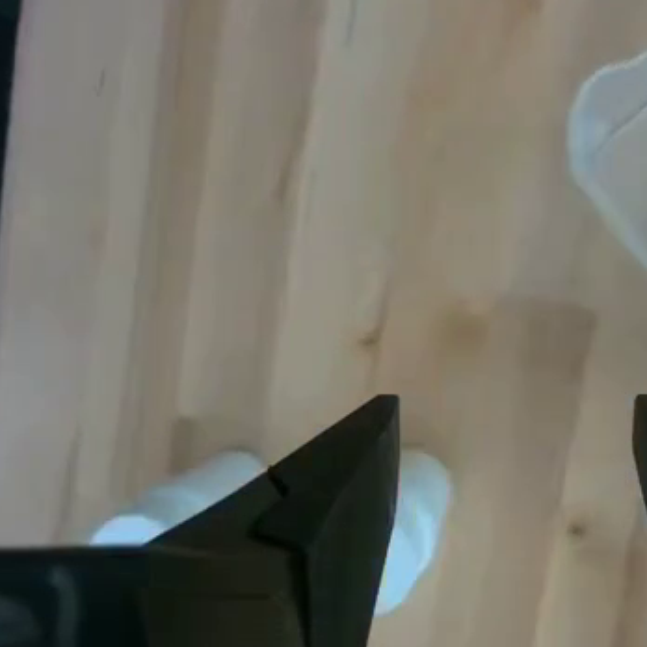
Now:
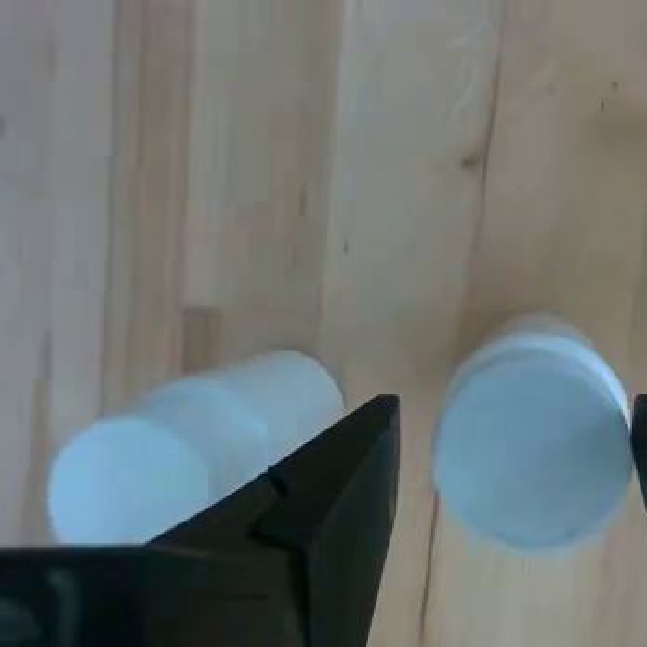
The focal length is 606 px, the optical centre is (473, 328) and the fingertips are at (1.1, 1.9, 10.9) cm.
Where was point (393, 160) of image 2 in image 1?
[317, 335]
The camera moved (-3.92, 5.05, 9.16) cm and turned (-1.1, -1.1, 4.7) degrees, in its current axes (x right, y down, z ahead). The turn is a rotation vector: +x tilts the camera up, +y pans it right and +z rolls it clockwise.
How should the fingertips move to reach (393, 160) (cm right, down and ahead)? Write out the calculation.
Same point in image 1: (317, 335)
Lens distortion: small
Corrected for the turn = (317, 335) rotated by (1.1, 1.1, -4.7) degrees = (330, 336)
Disparity in y = 336 - 160 = 176 px
Pixels from centre = 336 - 328 = 8 px
Depth = (focal length * move down - pixels from centre * move ahead) / disparity = (606 * 5.05 - 8 * 9.16) / 176 = (3060.3 - 73.28) / 176 = 2987.02 / 176 = 17.0 cm
Right of the camera = (x - centre x) * depth / focal length = (393 - 473) * 17.0 / 606 = -2.2 cm
Down from the camera = (y - centre y) * depth / focal length = (160 - 328) * 17.0 / 606 = -4.7 cm
From the fingertips = (right, down, depth) - fingertips = (-2.2, -4.7, 17.0) - (1.1, 1.9, 10.9) = (-3.3, -6.6, 6.1) cm
Between the fingers? no
